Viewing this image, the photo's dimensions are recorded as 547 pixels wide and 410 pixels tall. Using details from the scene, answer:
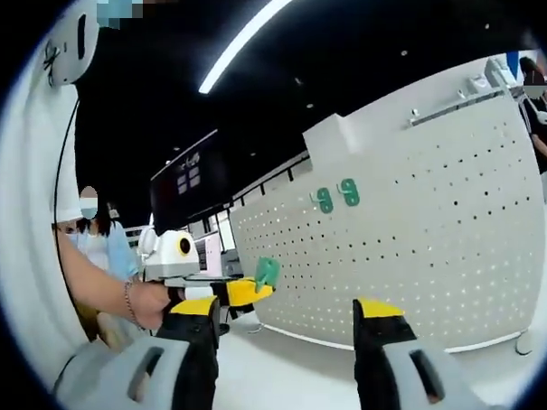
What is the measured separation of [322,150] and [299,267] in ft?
9.282

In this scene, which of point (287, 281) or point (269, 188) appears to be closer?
point (287, 281)

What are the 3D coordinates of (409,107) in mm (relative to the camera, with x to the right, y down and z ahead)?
(1855, -1380, 1905)

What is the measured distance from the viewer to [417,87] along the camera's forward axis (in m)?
1.714

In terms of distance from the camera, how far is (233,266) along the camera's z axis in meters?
3.180

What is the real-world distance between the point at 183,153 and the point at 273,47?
1763 mm

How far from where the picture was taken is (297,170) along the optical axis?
4.033 metres

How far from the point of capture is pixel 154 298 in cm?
18.9

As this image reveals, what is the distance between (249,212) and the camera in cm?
49.8

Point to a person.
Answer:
[96, 252]

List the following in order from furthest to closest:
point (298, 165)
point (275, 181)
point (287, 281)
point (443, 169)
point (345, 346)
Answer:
point (275, 181)
point (298, 165)
point (287, 281)
point (345, 346)
point (443, 169)

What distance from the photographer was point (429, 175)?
18.9cm

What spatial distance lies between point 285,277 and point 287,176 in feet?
12.875

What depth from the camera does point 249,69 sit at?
1882 mm

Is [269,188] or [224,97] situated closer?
[224,97]

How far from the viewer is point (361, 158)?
0.266m

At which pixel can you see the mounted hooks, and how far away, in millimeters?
(350, 192), 286 millimeters

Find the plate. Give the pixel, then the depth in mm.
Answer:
(417, 252), 208 mm

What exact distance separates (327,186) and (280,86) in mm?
2483

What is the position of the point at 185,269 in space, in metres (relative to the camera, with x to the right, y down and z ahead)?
(-0.121, 0.087, 0.232)
